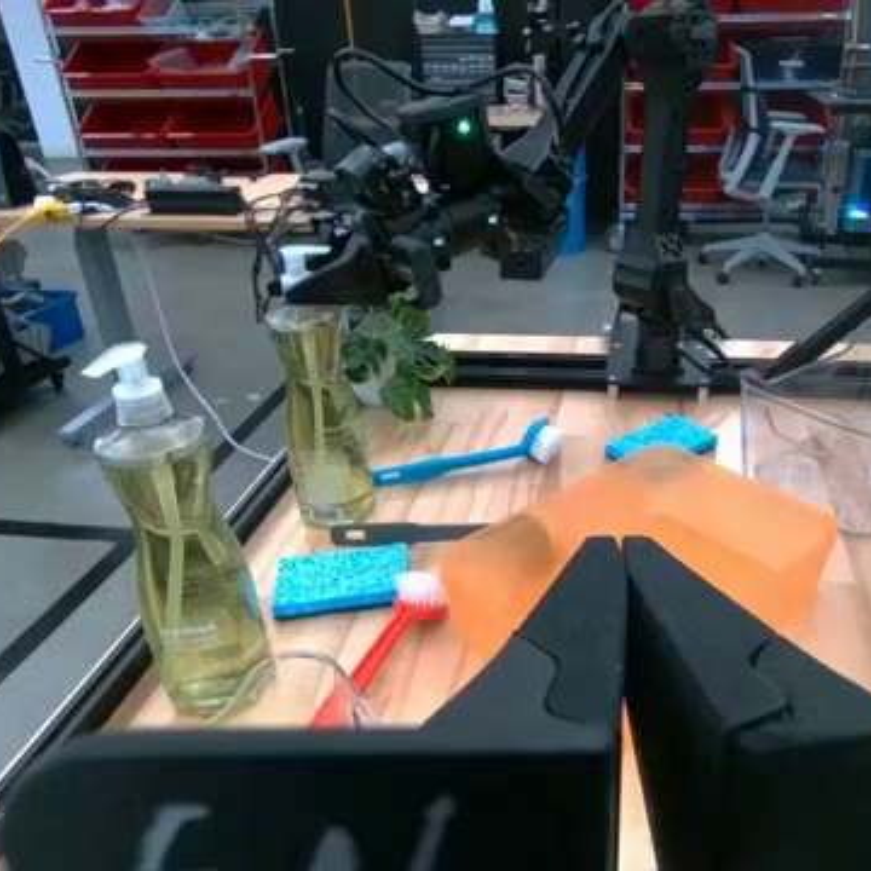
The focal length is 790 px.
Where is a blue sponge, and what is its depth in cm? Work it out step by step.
Position in the image: (335, 579)
Endpoints: (275, 588), (403, 572)
Span in the image = √((403 − 275)² + (588 − 572)²) = 129 px
Physical span ≈ 9.9 cm
Depth = focal length × physical span ÷ span in the image = 790 × 9.9 ÷ 129 = 60.6 cm
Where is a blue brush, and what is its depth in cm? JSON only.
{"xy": [538, 446], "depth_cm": 78.8}
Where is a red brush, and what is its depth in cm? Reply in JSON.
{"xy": [419, 593], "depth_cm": 57.6}
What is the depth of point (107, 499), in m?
2.335
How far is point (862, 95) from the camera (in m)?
3.526
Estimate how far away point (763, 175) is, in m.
4.095
